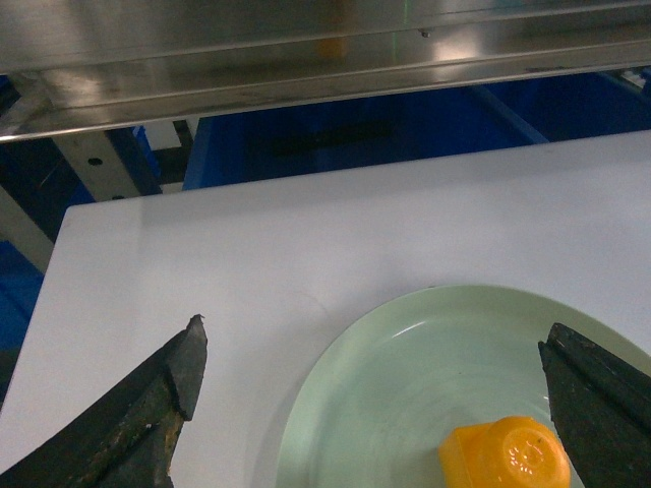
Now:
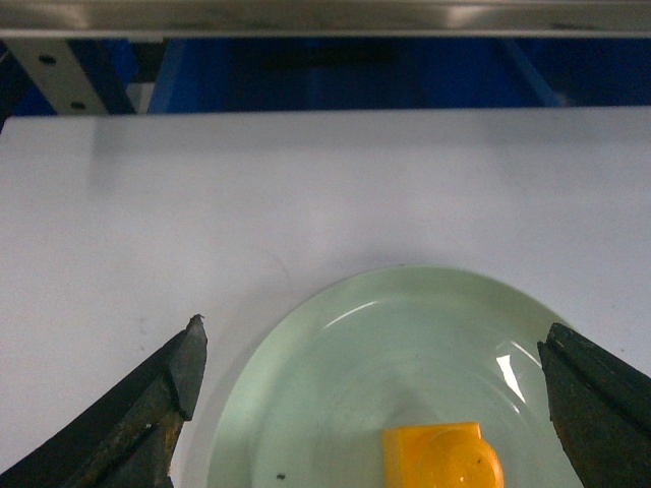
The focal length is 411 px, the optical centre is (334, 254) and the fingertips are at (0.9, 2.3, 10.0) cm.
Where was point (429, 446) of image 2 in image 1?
[488, 436]
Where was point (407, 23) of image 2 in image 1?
[405, 83]
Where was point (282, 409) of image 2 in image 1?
[336, 438]
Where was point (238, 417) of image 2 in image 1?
[295, 450]
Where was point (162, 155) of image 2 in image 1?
[201, 220]
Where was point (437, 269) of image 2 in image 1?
[466, 287]
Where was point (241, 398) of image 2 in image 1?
[296, 430]
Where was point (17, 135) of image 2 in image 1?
[76, 220]
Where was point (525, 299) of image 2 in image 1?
[558, 307]
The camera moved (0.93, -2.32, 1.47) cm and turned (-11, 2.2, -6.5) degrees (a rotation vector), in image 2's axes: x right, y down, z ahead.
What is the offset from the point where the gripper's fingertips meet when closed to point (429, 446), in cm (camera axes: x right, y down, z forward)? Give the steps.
Match in image 1: (488, 436)
Lens distortion: small
Corrected for the turn = (488, 436) rotated by (11, -2.2, 6.5) degrees = (445, 360)
Parallax in y = 360 - 446 = -86 px
Pixels from centre = 360 - 254 = 106 px
Depth = (focal length * move down - pixels from centre * move ahead) / parallax = (411 * (-2.32) - 106 * 1.47) / (-86) = (-953.52 - 155.82) / (-86) = -1109.34 / (-86) = 12.9 cm
Right of the camera = (x - centre x) * depth / focal length = (429 - 334) * 12.9 / 411 = 3.0 cm
Down from the camera = (y - centre y) * depth / focal length = (446 - 254) * 12.9 / 411 = 6.0 cm
From the fingertips = (right, down, depth) - fingertips = (3.0, 6.0, 12.9) - (0.9, 2.3, 10.0) = (2.1, 3.7, 2.9) cm
Between the fingers? no
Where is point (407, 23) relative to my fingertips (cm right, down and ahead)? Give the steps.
Match in image 1: (405, 83)
Lens distortion: small
Corrected for the turn = (405, 83) rotated by (11, -2.2, 6.5) degrees = (421, -7)
Parallax in y = -7 - 23 = -30 px
Pixels from centre = -7 - 254 = -261 px
Depth = (focal length * move down - pixels from centre * move ahead) / parallax = (411 * (-2.32) - (-261) * 1.47) / (-30) = (-953.52 - (-383.67)) / (-30) = -569.85 / (-30) = 19.0 cm
Right of the camera = (x - centre x) * depth / focal length = (407 - 334) * 19.0 / 411 = 3.4 cm
Down from the camera = (y - centre y) * depth / focal length = (23 - 254) * 19.0 / 411 = -10.7 cm
From the fingertips = (right, down, depth) - fingertips = (3.4, -10.7, 19.0) - (0.9, 2.3, 10.0) = (2.5, -13.0, 9.0) cm
Between the fingers? no
